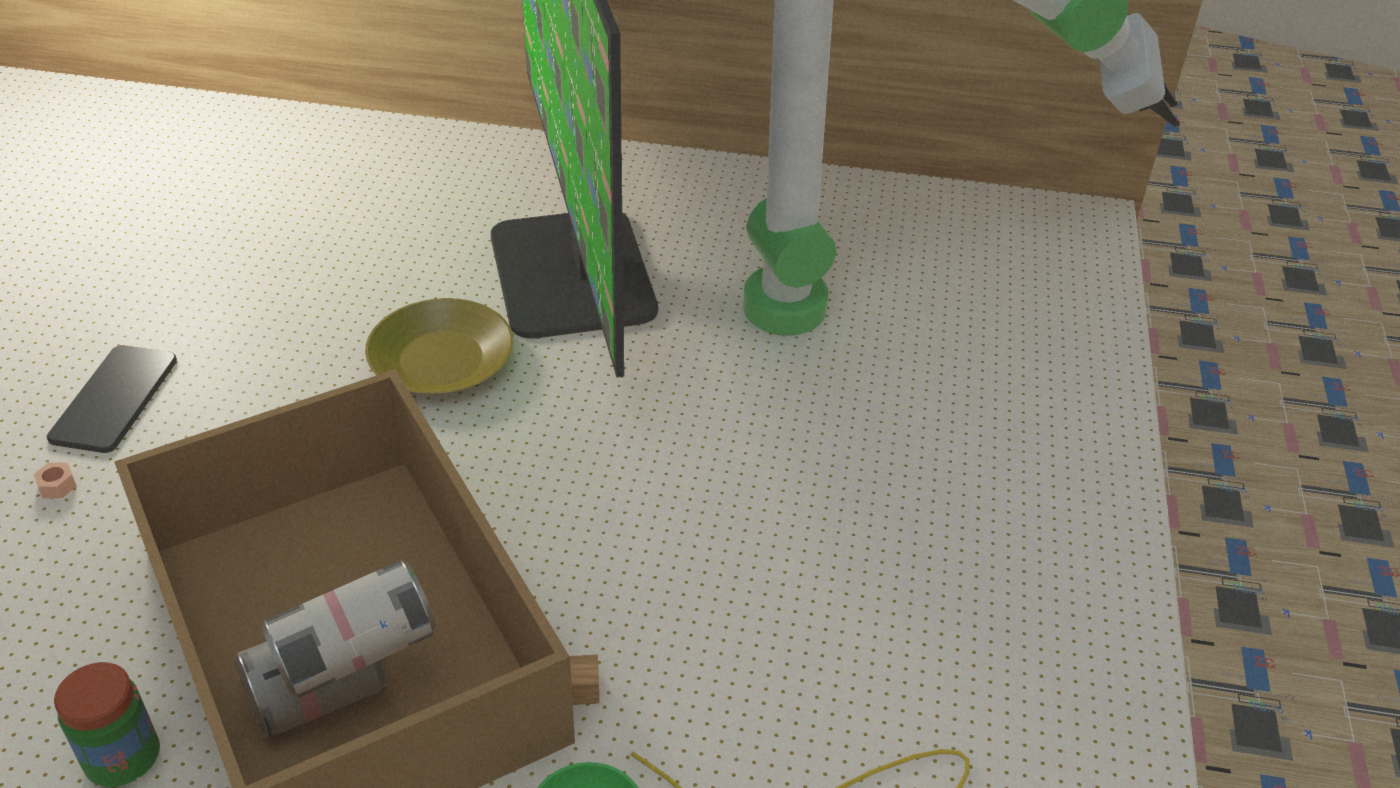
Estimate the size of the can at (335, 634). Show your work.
True span ≈ 12.1 cm
Edges: (275, 661), (424, 595)
Apparent span = √((424 − 275)² + (661 − 595)²) = 163 px
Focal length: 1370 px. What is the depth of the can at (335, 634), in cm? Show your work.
Distance = focal length × true span / apparent span = 1370 × 12.1 / 163 = 101.7 cm
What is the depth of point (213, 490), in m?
1.271
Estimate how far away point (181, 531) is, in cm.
128.2
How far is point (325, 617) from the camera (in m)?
1.062
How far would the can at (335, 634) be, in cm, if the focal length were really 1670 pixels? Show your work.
Distance = focal length × true span / apparent span = 1670 × 12.1 / 163 = 124.0 cm
